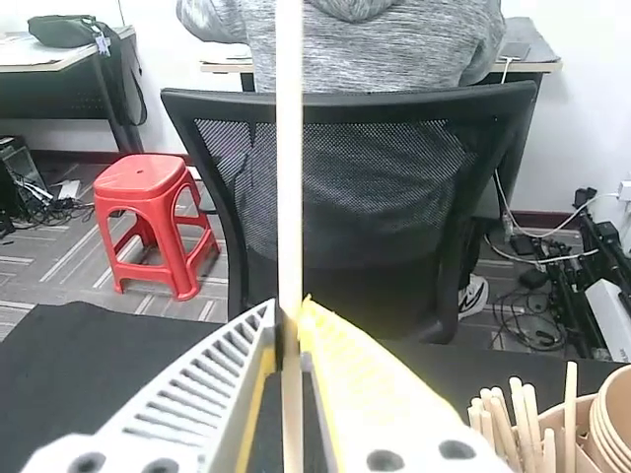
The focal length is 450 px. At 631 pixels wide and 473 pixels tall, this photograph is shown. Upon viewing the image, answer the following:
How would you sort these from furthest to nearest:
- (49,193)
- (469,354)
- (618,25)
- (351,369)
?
(49,193) → (618,25) → (469,354) → (351,369)

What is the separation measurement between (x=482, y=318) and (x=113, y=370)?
131.3cm

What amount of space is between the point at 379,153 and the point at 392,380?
0.56m

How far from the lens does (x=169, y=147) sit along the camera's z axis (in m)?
2.32

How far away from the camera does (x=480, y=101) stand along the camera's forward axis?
21.96 inches

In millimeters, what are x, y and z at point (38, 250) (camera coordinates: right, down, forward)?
(-1191, 90, 2014)

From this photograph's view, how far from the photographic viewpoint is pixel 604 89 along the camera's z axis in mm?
1576

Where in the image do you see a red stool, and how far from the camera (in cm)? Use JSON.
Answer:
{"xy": [157, 212], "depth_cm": 154.8}

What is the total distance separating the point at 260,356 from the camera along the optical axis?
11.2 cm

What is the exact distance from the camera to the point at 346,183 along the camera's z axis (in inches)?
26.17

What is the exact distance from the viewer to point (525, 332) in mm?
1464

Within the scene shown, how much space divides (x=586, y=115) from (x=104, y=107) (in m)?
2.07

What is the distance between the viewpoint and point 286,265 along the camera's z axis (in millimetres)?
133

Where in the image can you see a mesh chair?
(365, 196)

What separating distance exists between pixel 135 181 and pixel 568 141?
1.61m

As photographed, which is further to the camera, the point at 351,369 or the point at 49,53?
the point at 49,53

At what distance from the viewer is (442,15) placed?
2.163 feet

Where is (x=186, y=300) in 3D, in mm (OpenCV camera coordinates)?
(-451, 264, 1708)

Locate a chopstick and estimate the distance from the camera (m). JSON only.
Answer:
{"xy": [289, 147], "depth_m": 0.124}

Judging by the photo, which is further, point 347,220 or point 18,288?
point 18,288
